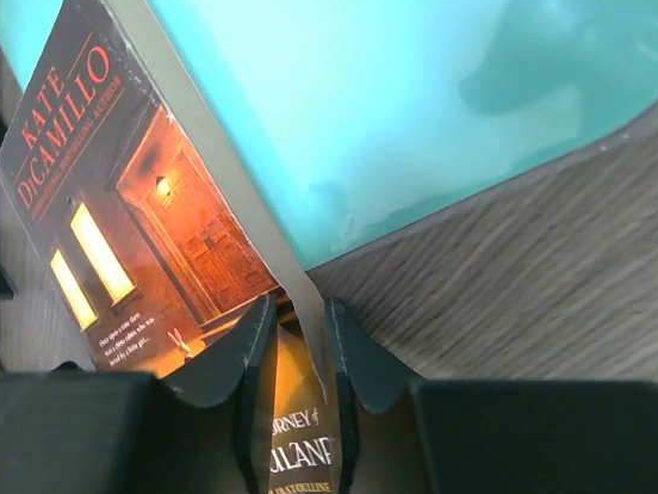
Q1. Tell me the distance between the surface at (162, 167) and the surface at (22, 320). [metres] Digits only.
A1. 0.30

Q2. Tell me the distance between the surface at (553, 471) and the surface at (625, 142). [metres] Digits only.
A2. 0.08

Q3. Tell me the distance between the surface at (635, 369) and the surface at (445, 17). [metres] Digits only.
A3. 0.09

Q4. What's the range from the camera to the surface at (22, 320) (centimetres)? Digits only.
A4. 37

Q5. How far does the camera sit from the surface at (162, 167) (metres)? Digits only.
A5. 0.16

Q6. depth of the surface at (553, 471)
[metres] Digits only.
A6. 0.03

